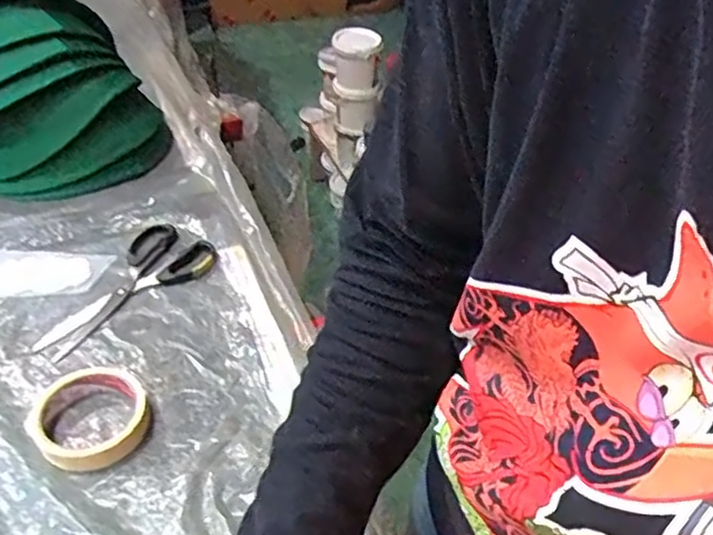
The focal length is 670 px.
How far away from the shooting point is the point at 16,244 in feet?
2.636

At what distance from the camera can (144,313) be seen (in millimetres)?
714

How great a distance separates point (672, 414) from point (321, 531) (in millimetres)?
220

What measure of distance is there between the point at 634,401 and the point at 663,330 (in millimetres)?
42

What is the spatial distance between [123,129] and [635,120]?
77.3 cm

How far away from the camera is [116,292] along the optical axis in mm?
726

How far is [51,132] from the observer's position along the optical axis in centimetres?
82.7

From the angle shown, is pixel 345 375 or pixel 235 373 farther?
pixel 235 373

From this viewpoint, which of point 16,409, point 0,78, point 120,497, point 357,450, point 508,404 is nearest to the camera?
point 508,404

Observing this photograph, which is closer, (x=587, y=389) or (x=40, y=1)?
(x=587, y=389)

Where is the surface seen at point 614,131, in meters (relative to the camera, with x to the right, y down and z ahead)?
(0.086, -0.045, 0.220)

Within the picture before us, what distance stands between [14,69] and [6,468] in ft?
1.558

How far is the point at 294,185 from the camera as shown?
3.822 ft

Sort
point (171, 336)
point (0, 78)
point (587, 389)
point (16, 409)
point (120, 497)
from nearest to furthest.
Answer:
point (587, 389), point (120, 497), point (16, 409), point (171, 336), point (0, 78)

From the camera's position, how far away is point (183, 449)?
587mm

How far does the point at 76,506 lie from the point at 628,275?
0.487 meters

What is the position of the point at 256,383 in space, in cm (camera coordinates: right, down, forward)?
(-9.4, 11.2, 64.0)

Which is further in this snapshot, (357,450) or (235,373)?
(235,373)

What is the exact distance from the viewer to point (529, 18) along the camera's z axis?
240 mm

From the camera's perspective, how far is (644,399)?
0.250 metres

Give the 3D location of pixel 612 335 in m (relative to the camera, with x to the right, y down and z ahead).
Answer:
(0.103, 0.027, 0.259)

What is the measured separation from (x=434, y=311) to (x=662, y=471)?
19.4 cm

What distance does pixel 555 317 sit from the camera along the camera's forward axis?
0.279m
